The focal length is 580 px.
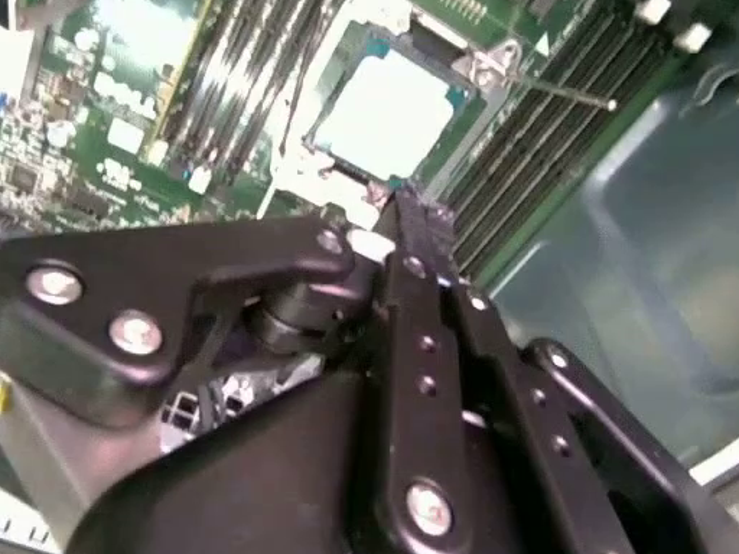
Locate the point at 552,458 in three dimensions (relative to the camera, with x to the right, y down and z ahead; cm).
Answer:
(2.6, 2.5, 8.1)

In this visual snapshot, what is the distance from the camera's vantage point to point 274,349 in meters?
0.11

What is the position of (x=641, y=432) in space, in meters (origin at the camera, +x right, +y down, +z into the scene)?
(0.050, 0.028, 0.104)

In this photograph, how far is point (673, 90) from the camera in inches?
9.08

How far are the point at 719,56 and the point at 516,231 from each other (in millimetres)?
106

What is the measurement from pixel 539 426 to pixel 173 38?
8.25 inches

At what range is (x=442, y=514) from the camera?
0.204 feet

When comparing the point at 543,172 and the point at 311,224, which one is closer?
the point at 311,224

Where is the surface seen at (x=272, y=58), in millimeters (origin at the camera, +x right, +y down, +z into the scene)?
(-39, -87, 227)

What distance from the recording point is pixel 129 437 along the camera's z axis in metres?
0.07

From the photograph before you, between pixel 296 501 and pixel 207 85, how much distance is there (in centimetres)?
20.7

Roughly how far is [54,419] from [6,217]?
0.26 meters

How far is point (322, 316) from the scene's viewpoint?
0.11 m

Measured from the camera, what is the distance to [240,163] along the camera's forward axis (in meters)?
0.25

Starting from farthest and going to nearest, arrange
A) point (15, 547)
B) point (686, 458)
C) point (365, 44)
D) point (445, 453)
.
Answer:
1. point (15, 547)
2. point (365, 44)
3. point (686, 458)
4. point (445, 453)

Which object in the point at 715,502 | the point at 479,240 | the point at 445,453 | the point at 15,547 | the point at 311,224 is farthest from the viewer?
the point at 15,547

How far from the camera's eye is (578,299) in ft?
0.75

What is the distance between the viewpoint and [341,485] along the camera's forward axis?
0.226ft

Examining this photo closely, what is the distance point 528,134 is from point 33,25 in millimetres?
186

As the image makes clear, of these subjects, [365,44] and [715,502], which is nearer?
[715,502]

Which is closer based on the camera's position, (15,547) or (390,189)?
(390,189)

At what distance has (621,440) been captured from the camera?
101 mm

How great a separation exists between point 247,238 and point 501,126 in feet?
0.56
